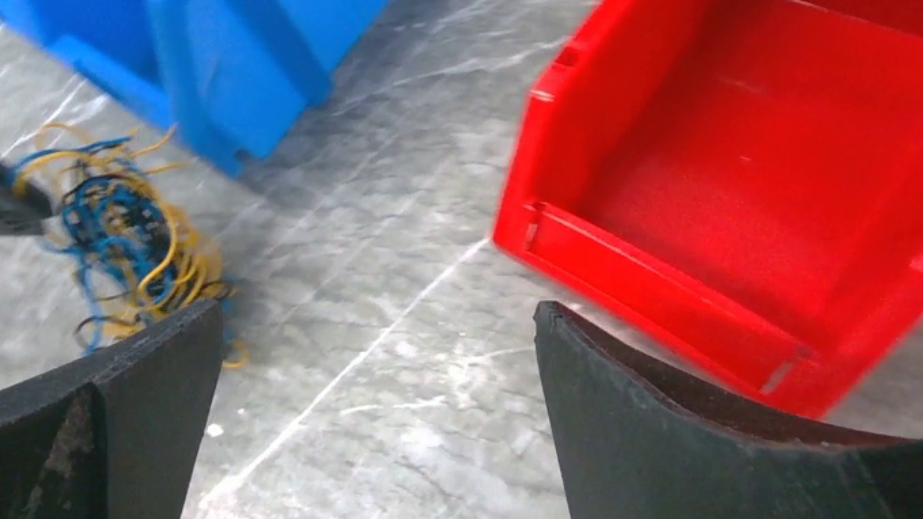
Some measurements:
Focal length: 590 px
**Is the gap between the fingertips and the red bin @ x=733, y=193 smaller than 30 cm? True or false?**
true

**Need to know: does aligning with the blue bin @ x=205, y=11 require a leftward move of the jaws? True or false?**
true

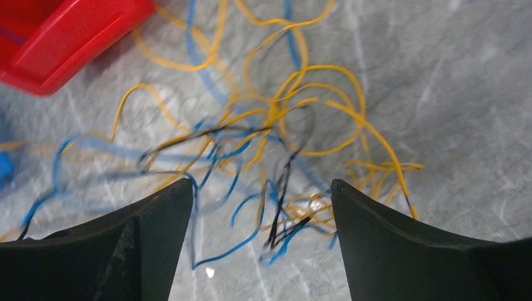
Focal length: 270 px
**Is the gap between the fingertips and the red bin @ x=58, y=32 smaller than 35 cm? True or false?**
true

